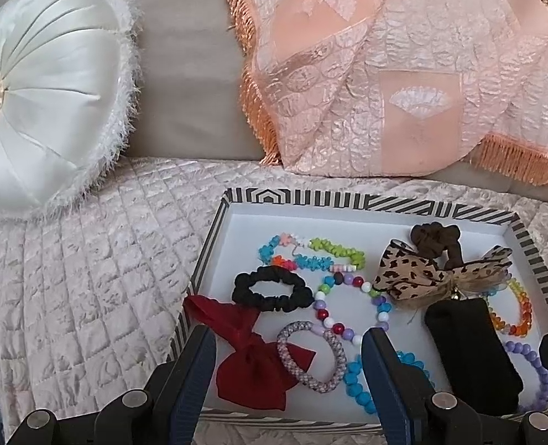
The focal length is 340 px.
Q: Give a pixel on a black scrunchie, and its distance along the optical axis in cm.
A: (241,289), 27.0 cm
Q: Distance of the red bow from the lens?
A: About 22.5 cm
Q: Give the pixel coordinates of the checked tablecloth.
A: Not in this picture
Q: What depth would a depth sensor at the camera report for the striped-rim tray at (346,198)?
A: About 34.7 cm
